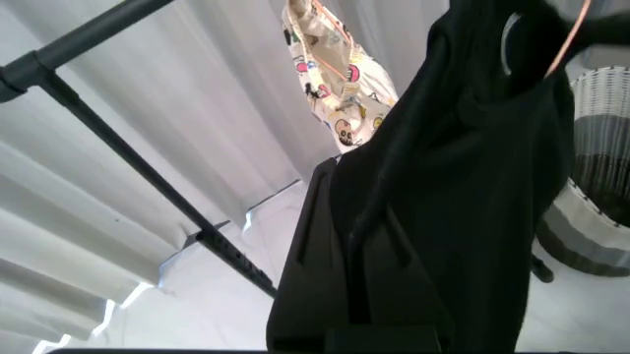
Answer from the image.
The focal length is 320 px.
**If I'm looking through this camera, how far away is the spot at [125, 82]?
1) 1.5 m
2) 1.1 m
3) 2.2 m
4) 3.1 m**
2

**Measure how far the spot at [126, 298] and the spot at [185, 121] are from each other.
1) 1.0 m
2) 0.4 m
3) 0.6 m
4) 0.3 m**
1

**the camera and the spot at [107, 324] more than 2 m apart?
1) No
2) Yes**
1

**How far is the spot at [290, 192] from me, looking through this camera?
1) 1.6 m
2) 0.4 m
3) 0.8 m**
1

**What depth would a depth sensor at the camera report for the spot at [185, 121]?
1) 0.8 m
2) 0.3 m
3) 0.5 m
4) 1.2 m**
4

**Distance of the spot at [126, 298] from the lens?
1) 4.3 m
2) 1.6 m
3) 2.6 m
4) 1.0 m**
2

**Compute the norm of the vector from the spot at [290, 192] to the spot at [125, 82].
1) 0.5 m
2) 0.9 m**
2

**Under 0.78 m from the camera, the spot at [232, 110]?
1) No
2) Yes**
1

